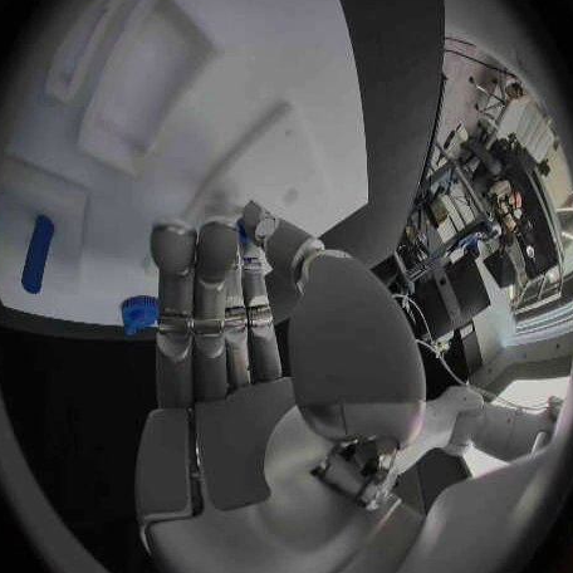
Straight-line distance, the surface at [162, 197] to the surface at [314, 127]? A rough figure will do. 5 in.
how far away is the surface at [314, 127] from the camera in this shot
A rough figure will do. 4 in.
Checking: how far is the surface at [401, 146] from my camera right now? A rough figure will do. 5 in.
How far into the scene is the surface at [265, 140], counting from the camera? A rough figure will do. 4 in.
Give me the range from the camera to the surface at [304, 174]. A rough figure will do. 5 in.
